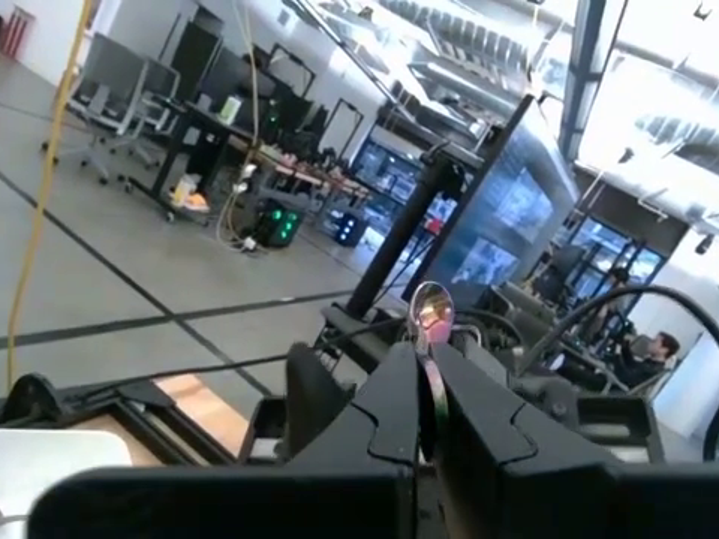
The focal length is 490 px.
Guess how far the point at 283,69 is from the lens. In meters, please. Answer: 5.49 m.
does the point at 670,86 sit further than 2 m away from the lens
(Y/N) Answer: Y.
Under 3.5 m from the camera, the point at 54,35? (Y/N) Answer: N.
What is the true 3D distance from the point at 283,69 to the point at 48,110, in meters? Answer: 2.51 m.
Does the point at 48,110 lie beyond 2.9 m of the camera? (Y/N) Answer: Y.
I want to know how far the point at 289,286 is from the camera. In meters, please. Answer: 4.47 m.
